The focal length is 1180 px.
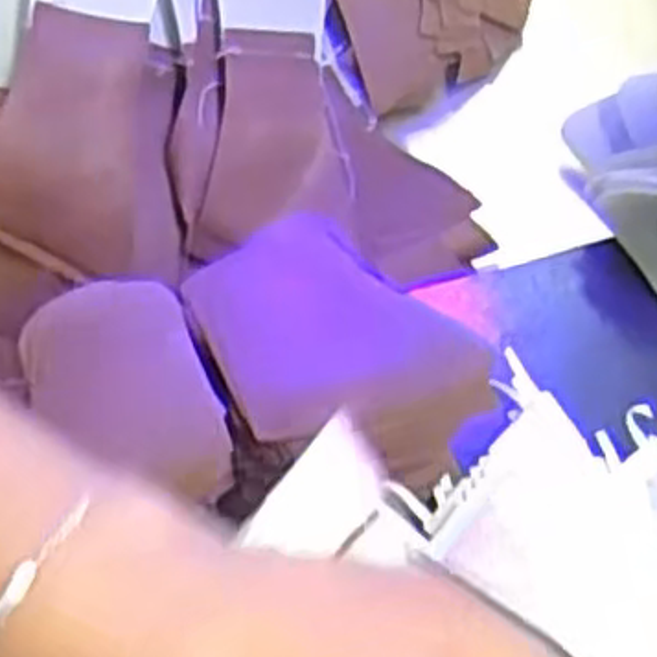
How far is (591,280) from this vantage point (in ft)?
1.470

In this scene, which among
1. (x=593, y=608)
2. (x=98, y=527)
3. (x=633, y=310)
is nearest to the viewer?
(x=98, y=527)

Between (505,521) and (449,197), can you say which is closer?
(505,521)

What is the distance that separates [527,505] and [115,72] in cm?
21.5

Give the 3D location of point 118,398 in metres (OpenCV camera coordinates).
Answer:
(-0.063, 0.021, 0.368)

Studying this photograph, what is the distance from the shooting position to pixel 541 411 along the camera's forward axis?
0.401 m

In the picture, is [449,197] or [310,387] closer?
[310,387]

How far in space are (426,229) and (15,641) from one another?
26.3 centimetres

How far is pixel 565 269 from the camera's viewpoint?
0.451 meters

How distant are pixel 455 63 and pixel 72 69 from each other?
0.169 m

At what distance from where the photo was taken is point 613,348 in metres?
0.436

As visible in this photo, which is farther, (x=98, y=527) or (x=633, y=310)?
(x=633, y=310)

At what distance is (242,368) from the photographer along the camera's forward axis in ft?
1.219

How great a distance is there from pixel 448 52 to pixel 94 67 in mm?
156

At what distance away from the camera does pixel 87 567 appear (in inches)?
9.82

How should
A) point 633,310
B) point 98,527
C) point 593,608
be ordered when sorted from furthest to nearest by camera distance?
point 633,310
point 593,608
point 98,527

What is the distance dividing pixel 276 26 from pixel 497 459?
19.1cm

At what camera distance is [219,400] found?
36.9 cm

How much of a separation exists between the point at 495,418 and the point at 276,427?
0.081 metres

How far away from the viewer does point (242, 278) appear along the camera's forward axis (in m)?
0.389

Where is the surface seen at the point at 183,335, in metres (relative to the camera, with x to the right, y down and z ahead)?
(-0.045, 0.002, 0.376)

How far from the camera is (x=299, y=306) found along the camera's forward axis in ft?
1.253

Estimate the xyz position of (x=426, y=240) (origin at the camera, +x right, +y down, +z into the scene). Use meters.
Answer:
(0.039, -0.035, 0.468)
